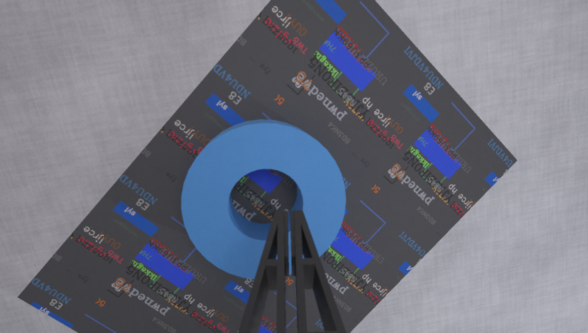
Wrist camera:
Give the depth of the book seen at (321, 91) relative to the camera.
Its depth is about 0.15 meters.
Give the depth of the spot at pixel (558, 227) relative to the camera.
Its depth is about 0.23 meters.
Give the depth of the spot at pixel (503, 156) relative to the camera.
Its depth is about 0.17 meters.
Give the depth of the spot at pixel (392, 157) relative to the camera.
Its depth is about 0.16 meters.
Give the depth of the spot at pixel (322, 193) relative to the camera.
Its depth is about 0.14 meters.
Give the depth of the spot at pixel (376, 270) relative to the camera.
Its depth is about 0.18 meters.
